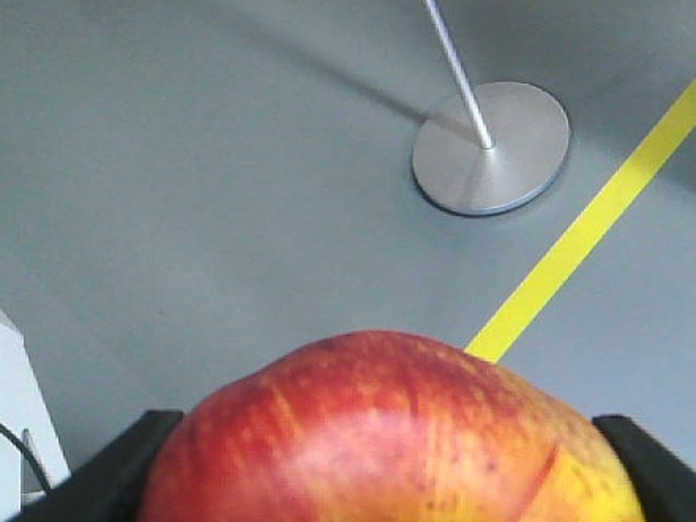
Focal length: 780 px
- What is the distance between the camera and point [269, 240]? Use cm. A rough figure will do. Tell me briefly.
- The distance from the camera to point [269, 240] is 147 cm.
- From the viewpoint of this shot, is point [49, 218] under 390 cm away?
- Yes.
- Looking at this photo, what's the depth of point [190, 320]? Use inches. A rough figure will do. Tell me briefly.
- The distance from the camera to point [190, 320] is 57 in.
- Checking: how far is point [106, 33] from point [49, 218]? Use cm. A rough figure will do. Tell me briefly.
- In the real scene, point [106, 33] and point [49, 218] are separated by 56 cm, point to point.
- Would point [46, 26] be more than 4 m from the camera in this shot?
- No.
